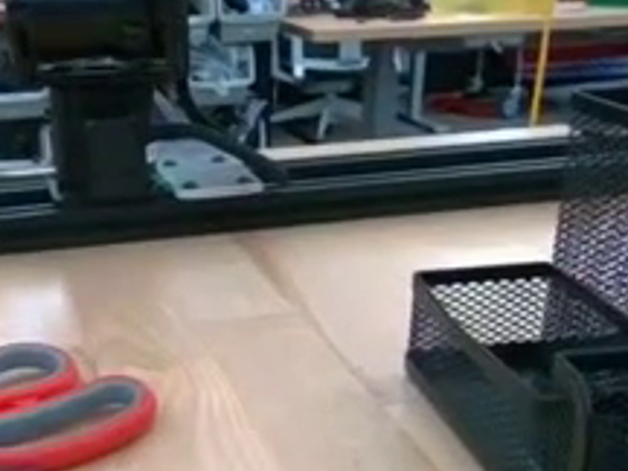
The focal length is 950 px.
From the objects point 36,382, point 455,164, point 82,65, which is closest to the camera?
point 36,382

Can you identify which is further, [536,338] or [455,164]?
[455,164]

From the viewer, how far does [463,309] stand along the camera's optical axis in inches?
14.16

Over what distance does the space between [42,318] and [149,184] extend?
13.2 cm

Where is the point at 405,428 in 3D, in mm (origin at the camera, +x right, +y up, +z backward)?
(30, -66, -325)

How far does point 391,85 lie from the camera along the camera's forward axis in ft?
8.42

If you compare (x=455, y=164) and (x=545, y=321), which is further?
(x=455, y=164)

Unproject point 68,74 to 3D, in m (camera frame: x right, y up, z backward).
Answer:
(-0.127, 0.083, -0.481)

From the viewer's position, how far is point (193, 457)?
0.981ft

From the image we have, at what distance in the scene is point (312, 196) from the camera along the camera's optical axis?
1.753ft

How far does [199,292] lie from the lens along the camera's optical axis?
43.6 centimetres

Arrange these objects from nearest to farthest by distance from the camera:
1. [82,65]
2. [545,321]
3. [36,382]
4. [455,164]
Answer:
[36,382]
[545,321]
[82,65]
[455,164]

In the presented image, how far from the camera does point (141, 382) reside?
1.069ft

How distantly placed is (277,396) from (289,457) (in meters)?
0.04

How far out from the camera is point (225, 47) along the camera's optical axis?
2100 millimetres

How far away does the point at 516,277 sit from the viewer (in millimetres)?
363

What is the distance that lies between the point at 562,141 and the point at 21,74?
0.35m

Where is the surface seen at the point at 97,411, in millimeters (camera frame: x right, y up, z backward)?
(-74, -60, -312)

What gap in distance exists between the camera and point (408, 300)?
0.43 meters

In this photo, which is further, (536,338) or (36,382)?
(536,338)

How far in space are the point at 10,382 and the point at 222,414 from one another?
7.9 centimetres

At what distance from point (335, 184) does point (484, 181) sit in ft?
0.29

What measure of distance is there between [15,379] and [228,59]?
1847 mm
